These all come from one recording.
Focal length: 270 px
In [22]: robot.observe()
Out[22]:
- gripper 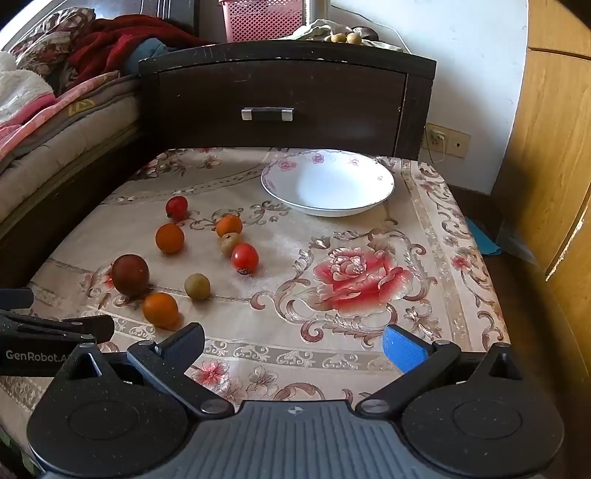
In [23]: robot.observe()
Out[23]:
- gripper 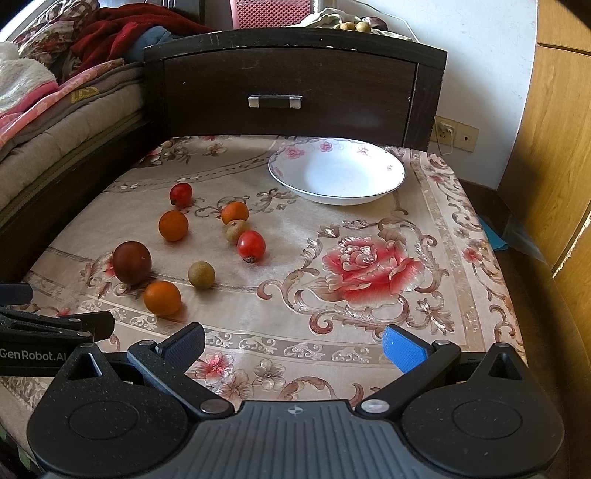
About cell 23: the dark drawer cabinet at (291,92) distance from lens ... 40.5 cm
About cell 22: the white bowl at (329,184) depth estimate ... 40.2 cm
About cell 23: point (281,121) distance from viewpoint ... 44.4 cm
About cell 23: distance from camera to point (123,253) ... 22.6 cm
